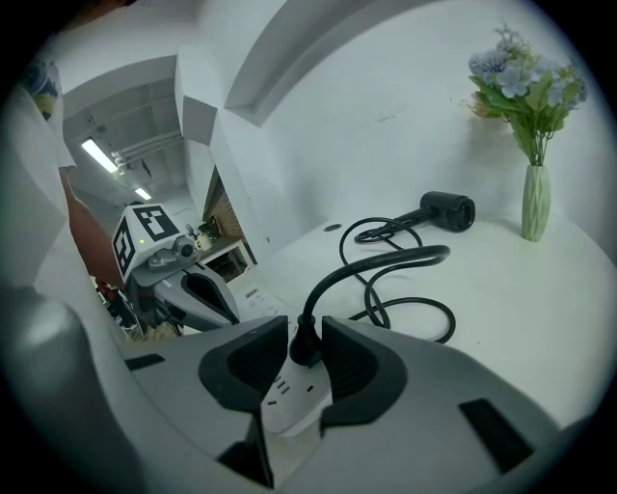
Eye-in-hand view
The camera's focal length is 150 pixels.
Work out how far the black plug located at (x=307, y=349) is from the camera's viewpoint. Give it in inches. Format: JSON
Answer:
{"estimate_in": 4.0}
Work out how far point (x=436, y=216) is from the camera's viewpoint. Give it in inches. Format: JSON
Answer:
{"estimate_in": 10.3}
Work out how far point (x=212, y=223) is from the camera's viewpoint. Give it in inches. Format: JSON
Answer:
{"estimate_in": 111.9}
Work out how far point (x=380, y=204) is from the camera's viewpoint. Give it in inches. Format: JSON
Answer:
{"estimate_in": 17.4}
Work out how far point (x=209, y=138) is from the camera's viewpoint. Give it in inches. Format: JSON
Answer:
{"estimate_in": 29.8}
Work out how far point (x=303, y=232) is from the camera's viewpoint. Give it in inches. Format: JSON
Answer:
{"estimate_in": 32.8}
